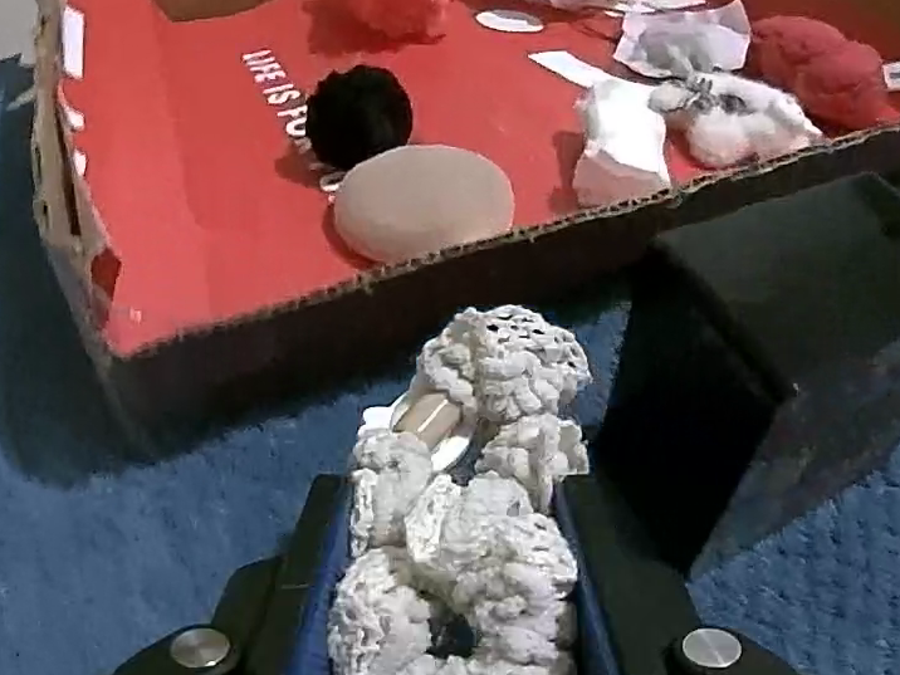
For which would a laser rangefinder at the camera measure a shorter light flight time: the black pompom or the white crocheted scrunchie?
=> the white crocheted scrunchie
If the photo were flipped vertically, which side would the dark tin box at (796, 317) be on, right or left?
=> right
